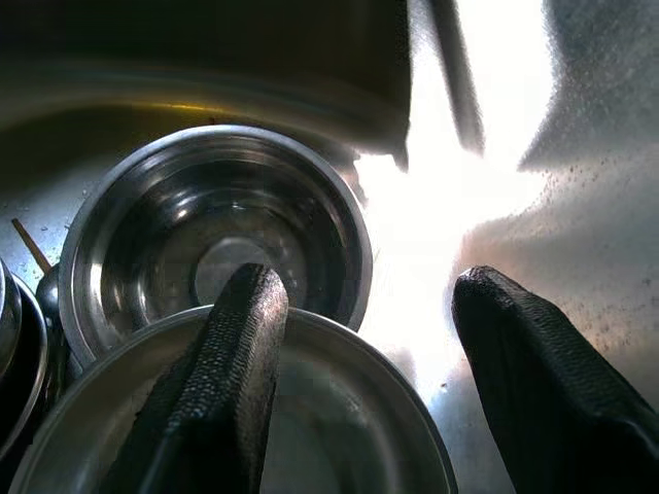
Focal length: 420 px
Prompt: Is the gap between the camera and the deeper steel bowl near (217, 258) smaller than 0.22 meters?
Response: Nope

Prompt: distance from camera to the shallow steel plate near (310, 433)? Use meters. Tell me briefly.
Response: The shallow steel plate near (310, 433) sits 0.189 meters from the camera.

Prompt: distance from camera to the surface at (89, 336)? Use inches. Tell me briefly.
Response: Relative to the camera, the surface at (89, 336) sits at a depth of 8.3 inches.

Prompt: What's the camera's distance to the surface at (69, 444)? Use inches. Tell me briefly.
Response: Along the camera's viewing axis, the surface at (69, 444) is 6.4 inches out.

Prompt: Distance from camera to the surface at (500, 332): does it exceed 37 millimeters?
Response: Yep

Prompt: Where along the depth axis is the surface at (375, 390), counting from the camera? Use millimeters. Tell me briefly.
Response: The distance from the camera to the surface at (375, 390) is 184 millimeters.

